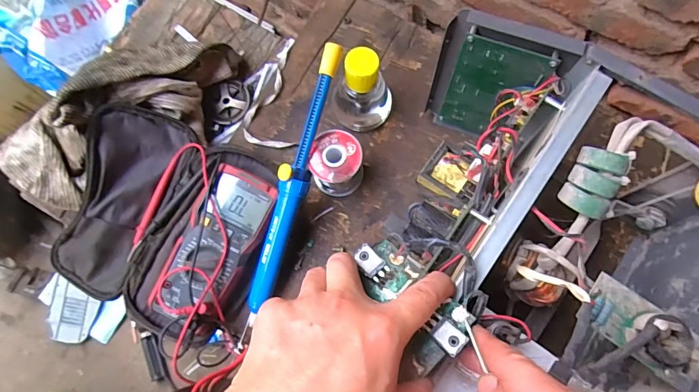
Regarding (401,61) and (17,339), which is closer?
(401,61)

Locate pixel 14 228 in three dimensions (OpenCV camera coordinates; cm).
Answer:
(-103.3, 10.1, 126.9)

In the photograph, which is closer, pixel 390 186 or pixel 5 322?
pixel 390 186

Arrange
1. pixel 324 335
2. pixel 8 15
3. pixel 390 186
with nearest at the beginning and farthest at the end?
pixel 324 335 → pixel 390 186 → pixel 8 15

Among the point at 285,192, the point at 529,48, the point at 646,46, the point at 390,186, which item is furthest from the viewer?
the point at 646,46

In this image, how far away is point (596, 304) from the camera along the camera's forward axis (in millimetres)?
310

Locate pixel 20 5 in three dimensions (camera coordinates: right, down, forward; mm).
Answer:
(-864, -502, 1080)

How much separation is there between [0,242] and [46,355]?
37.9cm

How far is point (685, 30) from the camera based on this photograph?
21.06 inches

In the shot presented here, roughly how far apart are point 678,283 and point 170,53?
60.3cm

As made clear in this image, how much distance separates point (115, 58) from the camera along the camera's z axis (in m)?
0.465

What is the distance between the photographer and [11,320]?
4.363ft

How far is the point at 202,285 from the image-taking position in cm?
46.1

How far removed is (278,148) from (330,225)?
127mm

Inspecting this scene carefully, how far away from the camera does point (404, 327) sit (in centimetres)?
22.7

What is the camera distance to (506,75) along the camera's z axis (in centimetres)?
40.5

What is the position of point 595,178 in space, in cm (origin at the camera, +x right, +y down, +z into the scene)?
(19.4, -1.4, 32.4)

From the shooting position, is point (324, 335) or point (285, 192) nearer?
point (324, 335)

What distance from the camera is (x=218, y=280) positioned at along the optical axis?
46.3 cm

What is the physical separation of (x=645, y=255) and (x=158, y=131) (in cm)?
59.1

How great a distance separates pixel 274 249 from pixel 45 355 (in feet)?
4.181

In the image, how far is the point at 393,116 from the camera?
553mm

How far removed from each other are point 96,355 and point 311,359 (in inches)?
54.07
